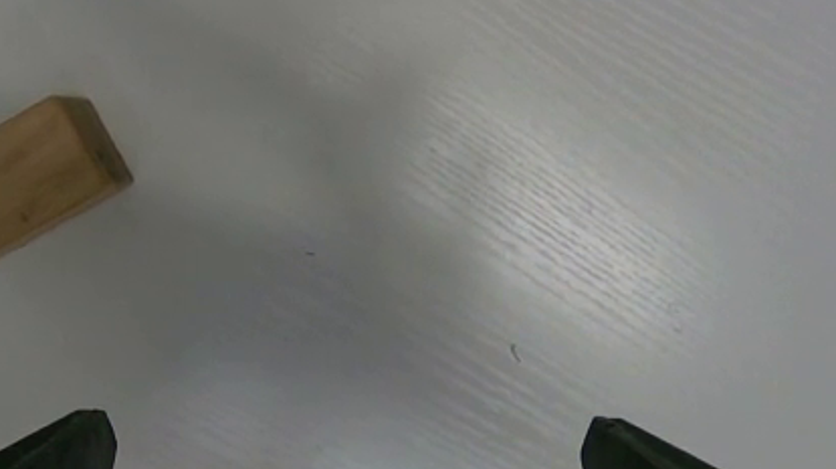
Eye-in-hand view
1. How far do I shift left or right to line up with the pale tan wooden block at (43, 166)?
left 3.3 inches
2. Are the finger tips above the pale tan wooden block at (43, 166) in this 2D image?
no
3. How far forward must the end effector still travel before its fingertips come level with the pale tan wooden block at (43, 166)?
3.9 inches
